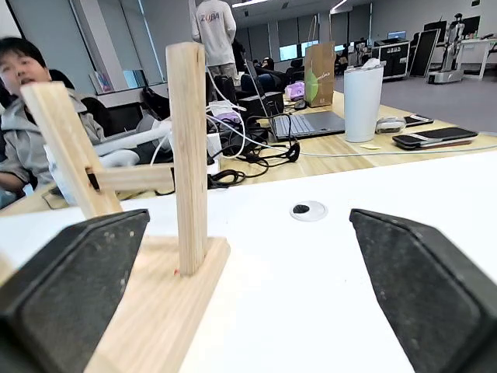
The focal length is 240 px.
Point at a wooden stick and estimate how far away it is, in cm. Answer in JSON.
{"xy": [185, 57], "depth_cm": 17.6}
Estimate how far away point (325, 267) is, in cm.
26.4
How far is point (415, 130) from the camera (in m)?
0.624
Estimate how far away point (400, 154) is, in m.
0.517
